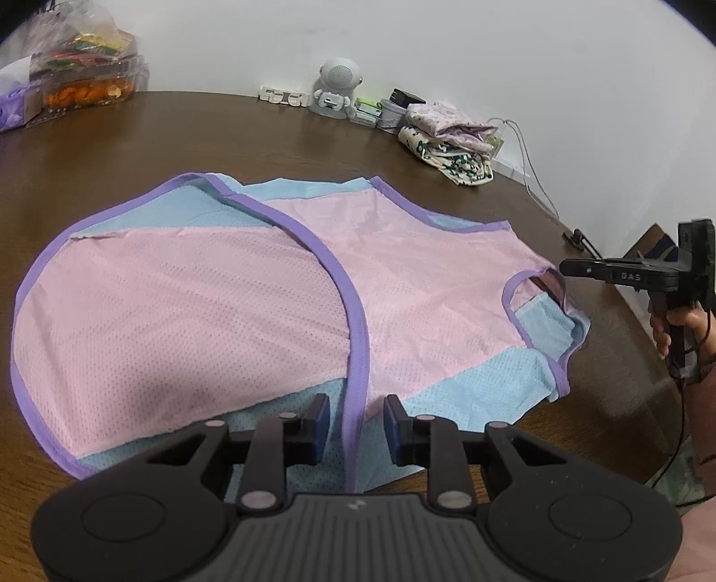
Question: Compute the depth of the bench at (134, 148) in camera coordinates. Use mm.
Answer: 302 millimetres

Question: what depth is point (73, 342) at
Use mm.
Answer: 140 millimetres

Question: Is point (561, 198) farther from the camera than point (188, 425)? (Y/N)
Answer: Y

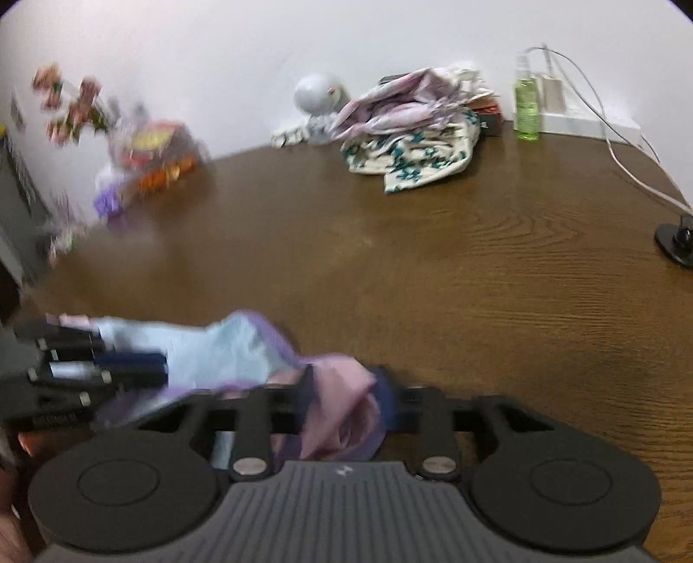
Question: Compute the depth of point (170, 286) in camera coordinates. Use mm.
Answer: 328 millimetres

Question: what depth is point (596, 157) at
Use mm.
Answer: 296 millimetres

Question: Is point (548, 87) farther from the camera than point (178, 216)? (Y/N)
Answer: N

